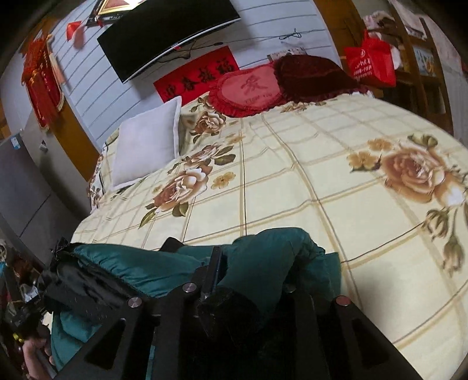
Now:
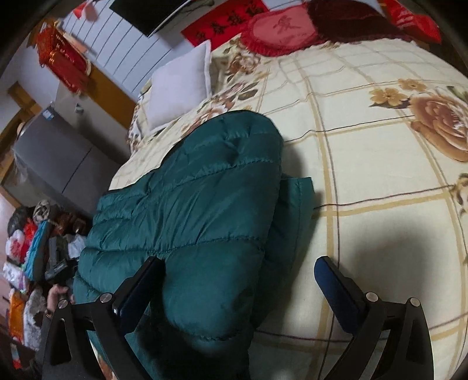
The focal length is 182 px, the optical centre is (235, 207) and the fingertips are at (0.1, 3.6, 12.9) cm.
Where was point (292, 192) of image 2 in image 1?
[324, 268]
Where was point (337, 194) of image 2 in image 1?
[344, 252]
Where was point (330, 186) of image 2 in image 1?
[337, 247]
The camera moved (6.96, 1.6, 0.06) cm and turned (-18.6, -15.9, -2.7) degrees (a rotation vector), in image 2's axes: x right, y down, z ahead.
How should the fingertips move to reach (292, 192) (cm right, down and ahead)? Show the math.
In image 1: (324, 268)
Lens distortion: too large to triangulate
Depth by eye ≈ 12.1 cm
Right of the camera ≈ 4.0 cm
Down from the camera ≈ -1.1 cm
Offset = (right, down, depth) − fingertips = (4.0, -1.1, 12.1) − (0.1, 3.6, 12.9) = (3.9, -4.7, -0.8) cm
Is that point where the fingertips would close? no
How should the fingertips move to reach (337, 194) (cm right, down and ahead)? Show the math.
In image 1: (344, 252)
Lens distortion: too large to triangulate
Depth by eye ≈ 12.9 cm
Right of the camera ≈ 8.2 cm
Down from the camera ≈ -1.1 cm
Offset = (right, down, depth) − fingertips = (8.2, -1.1, 12.9) − (0.1, 3.6, 12.9) = (8.1, -4.7, 0.0) cm
Is that point where the fingertips would close? no
